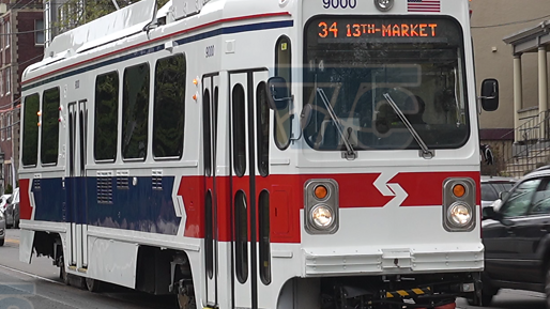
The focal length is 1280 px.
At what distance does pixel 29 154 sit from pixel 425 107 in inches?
376

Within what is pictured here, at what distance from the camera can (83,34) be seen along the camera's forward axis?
1744 centimetres

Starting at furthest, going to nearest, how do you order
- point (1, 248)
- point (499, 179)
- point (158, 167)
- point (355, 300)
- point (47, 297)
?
1. point (1, 248)
2. point (499, 179)
3. point (47, 297)
4. point (158, 167)
5. point (355, 300)

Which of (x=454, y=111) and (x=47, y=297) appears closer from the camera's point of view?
(x=454, y=111)

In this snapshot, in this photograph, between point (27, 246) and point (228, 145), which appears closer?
point (228, 145)

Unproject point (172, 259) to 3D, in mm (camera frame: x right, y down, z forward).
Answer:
(-1100, 1130, 13814)

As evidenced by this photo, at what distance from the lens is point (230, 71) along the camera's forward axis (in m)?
11.9

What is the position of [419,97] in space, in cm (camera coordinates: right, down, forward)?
(131, -51, 1148)

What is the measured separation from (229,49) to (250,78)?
419mm

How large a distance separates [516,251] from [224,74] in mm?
4151

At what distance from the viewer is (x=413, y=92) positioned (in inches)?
451

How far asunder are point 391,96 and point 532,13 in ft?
119

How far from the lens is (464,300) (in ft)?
51.4

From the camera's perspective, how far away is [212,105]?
40.2ft

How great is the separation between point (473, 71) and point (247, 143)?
218 centimetres

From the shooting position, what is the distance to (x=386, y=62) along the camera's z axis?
37.3 ft

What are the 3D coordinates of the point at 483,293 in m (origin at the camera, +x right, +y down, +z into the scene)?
(2.45, 1.64, 14.94)

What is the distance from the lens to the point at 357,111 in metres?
11.3

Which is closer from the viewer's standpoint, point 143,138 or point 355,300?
point 355,300

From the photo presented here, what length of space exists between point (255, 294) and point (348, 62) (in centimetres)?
224

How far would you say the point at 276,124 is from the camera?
37.1 feet

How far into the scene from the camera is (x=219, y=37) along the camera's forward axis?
12000 millimetres

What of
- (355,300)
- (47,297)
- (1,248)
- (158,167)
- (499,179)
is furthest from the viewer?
(1,248)
